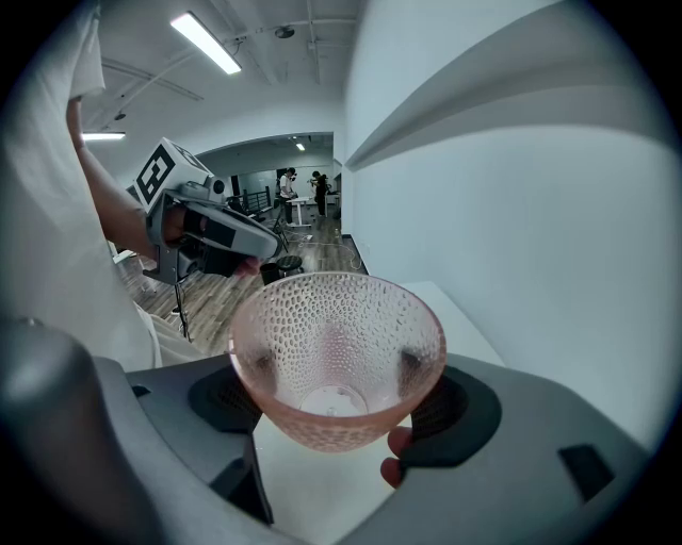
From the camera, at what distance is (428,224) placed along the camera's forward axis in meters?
0.712

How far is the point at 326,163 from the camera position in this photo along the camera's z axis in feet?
14.185

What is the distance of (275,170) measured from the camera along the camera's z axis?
14.327 ft

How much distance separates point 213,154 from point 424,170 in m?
5.896

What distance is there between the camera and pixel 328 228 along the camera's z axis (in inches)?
162.47

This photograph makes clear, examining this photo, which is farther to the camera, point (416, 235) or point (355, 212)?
point (355, 212)

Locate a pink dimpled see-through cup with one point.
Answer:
(338, 357)

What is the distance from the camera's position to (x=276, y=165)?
13.872 ft

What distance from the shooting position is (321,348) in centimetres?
12.0

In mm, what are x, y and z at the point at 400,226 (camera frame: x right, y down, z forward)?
(440, -300, 1055)

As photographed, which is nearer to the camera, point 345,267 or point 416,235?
point 416,235

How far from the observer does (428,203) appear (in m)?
0.691

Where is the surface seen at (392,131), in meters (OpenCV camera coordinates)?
(0.378, -0.931, 0.861)

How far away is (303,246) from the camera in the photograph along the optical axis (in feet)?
10.165

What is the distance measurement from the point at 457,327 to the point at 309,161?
5298 mm

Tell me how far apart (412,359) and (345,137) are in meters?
3.189

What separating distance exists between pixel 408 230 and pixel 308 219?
4192mm

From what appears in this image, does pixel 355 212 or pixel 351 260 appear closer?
pixel 351 260
